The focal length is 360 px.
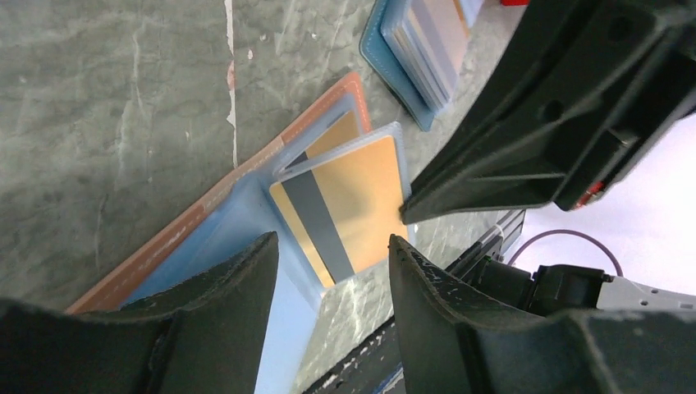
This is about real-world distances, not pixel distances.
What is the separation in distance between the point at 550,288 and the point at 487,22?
0.968 ft

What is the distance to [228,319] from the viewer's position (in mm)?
88

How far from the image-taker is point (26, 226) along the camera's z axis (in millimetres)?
94

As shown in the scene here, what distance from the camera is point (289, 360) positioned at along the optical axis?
0.200 meters

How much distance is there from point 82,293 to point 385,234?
0.427 ft

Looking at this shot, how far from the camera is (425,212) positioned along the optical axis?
0.580 feet

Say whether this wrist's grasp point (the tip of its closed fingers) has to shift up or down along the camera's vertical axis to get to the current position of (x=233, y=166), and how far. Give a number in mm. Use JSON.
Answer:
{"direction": "up", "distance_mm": 31}

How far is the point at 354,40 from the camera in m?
0.179

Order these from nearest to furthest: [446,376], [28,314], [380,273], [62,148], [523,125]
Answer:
[28,314], [446,376], [62,148], [523,125], [380,273]

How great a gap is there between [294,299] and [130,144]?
0.367ft

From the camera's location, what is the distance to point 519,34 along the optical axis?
0.149 meters

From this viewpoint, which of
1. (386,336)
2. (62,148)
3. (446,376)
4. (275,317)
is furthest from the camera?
(386,336)

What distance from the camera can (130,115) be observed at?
0.352ft

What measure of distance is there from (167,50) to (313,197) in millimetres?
79

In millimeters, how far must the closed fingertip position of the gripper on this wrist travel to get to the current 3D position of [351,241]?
35

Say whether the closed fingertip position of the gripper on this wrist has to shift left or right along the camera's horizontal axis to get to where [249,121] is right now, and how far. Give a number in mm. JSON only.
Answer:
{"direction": "left", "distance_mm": 33}

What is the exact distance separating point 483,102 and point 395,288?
0.094m

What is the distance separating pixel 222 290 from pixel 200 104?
0.071 metres

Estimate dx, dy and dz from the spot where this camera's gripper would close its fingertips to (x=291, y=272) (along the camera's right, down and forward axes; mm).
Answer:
(-22, 20, 32)

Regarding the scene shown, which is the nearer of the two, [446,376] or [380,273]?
[446,376]

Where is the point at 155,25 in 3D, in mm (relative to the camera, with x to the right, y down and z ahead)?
(-58, -53, 107)

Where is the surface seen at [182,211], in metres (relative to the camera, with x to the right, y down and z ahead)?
(-0.060, 0.004, 0.128)

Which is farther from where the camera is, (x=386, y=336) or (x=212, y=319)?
(x=386, y=336)

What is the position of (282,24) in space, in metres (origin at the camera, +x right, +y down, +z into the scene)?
(-0.026, -0.071, 0.143)

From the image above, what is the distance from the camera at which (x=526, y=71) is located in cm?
14.6

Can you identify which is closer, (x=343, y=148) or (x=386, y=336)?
(x=343, y=148)

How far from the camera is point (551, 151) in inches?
6.67
